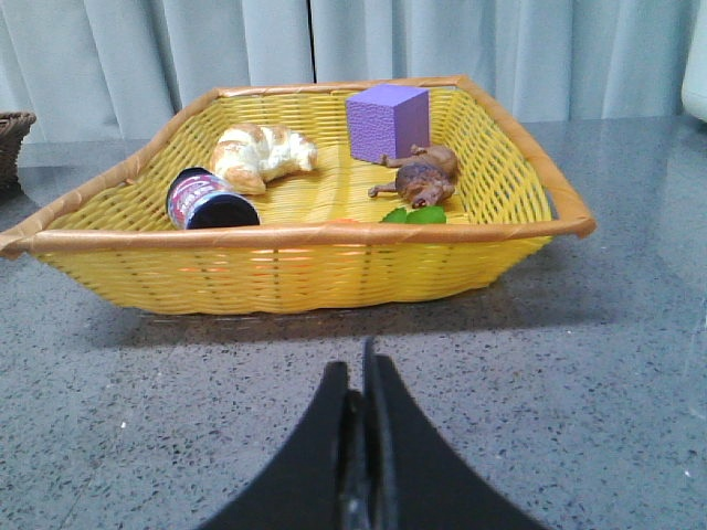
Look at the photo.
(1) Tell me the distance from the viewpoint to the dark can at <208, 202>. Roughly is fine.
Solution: 34 cm.
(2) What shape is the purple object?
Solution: It is shaped like a box, with flat sides and straight edges.
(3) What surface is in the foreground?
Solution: A speckled grey tabletop or counter
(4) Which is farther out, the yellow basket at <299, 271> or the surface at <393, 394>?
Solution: The yellow basket at <299, 271>.
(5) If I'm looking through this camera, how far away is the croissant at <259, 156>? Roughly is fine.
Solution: 49 cm.
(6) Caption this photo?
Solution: A yellow basket with a brown rim holds a croissant, a can, a purple block and other items.
